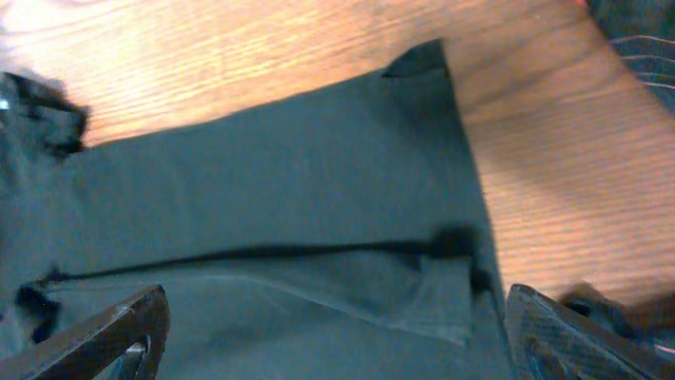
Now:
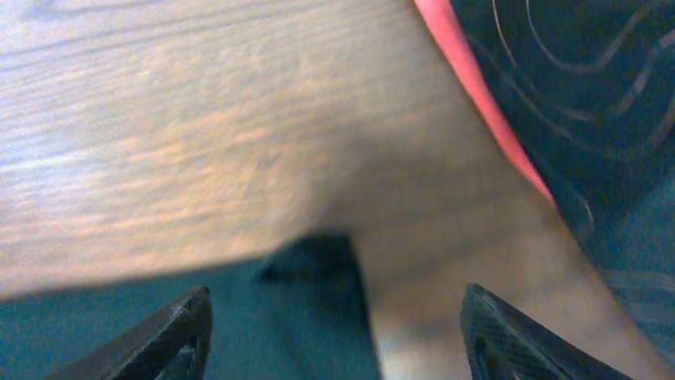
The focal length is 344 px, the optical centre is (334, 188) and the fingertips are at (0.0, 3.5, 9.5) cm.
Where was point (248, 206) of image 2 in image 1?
[371, 39]
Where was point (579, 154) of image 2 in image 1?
out of view
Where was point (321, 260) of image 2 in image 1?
[422, 62]
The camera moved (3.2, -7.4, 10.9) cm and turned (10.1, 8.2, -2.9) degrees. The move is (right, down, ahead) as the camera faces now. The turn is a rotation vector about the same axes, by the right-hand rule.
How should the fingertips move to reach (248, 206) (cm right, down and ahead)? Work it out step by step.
Match in image 1: (371, 39)
Lens distortion: small
Without the rotation = (371, 39) rotated by (-10.1, -8.2, 2.9) degrees = (326, 108)
Parallax in y = 108 - 206 = -98 px
Pixels from centre = 108 - 188 = -80 px
Depth = (focal length * move down - pixels from centre * move ahead) / parallax = (344 * (-7.4) - (-80) * 10.9) / (-98) = (-2545.6 - (-872)) / (-98) = -1673.6 / (-98) = 17.1 cm
Right of the camera = (x - centre x) * depth / focal length = (248 - 334) * 17.1 / 344 = -4.3 cm
Down from the camera = (y - centre y) * depth / focal length = (206 - 188) * 17.1 / 344 = 0.9 cm
Offset = (right, down, depth) - fingertips = (-4.3, 0.9, 17.1) - (0.0, 3.5, 9.5) = (-4.3, -2.6, 7.6) cm
Between the fingers? no
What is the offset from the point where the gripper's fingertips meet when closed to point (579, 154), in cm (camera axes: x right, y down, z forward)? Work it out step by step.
Match in image 1: out of view, so can't triangulate
Depth by eye ≈ 13.8 cm
Right of the camera ≈ 10.0 cm
Down from the camera ≈ -1.4 cm
Offset = (right, down, depth) - fingertips = (10.0, -1.4, 13.8) - (0.0, 3.5, 9.5) = (10.0, -4.9, 4.3) cm
Between the fingers? no
